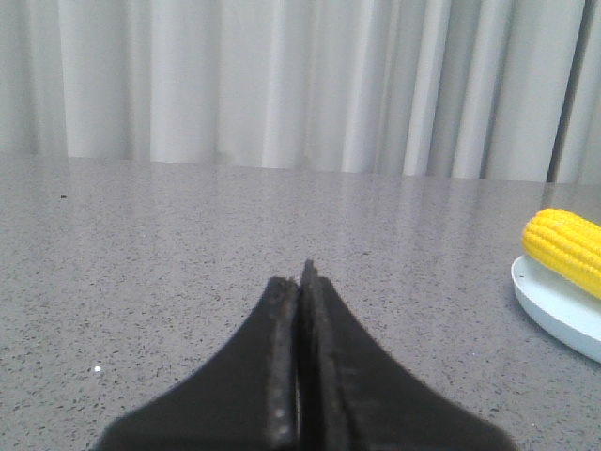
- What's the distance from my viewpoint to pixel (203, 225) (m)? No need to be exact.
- 0.48 metres
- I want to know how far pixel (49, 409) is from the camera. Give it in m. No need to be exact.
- 0.23 metres
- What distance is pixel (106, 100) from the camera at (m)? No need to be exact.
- 0.72 metres
